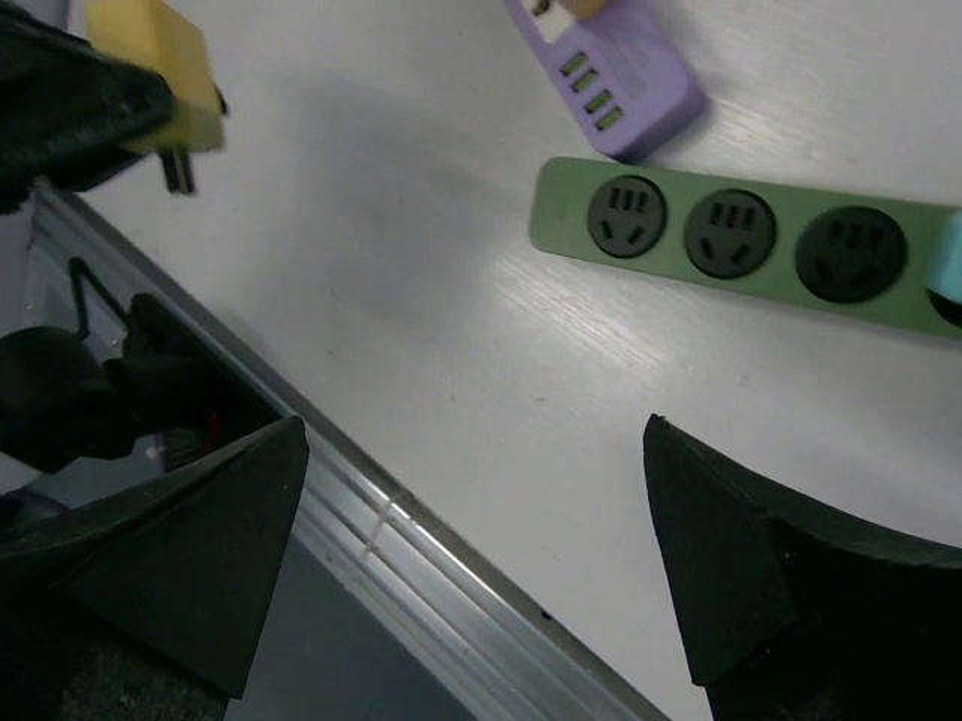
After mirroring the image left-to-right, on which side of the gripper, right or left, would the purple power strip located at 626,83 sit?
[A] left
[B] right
A
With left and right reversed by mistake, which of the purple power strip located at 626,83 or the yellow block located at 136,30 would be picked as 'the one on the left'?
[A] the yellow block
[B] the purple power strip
B
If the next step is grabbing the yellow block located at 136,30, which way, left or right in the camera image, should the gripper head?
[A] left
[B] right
A
